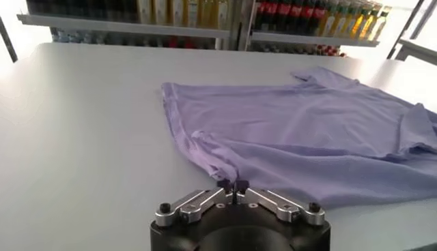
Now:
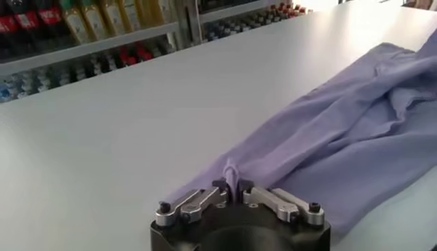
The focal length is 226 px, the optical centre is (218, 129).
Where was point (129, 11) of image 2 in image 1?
[191, 8]
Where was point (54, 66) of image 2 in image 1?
[112, 36]
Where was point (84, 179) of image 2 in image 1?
[113, 113]
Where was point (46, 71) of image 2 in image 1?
[104, 37]
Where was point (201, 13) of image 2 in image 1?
[252, 30]
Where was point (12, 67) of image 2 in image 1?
[80, 24]
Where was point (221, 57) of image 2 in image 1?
[257, 66]
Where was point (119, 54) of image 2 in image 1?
[168, 42]
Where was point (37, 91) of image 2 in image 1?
hidden
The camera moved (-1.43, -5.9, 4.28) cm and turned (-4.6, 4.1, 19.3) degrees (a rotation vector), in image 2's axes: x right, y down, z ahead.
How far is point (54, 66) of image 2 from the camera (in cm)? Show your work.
Same point in image 1: (112, 36)
Lens distortion: small
Without the rotation = (112, 36) rotated by (4.6, -4.1, -19.3) degrees = (58, 57)
Shift in y = 57 − 66 = -9 px, too small to triangulate
Depth ≈ 106.2 cm
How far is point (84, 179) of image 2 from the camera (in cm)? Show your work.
Same point in image 1: (113, 113)
Lens distortion: small
Without the rotation = (113, 113) rotated by (4.6, -4.1, -19.3) degrees = (90, 134)
Shift in y = 134 − 179 = -45 px
Pixels from centre = 134 − 129 = 5 px
Depth = (focal length × move down − pixels from centre × move ahead) / shift = (226 × (-5.9) − 5 × 4.28) / (-45) = (-1333.4 − 21.4) / (-45) = -1354.8 / (-45) = 30.1 cm
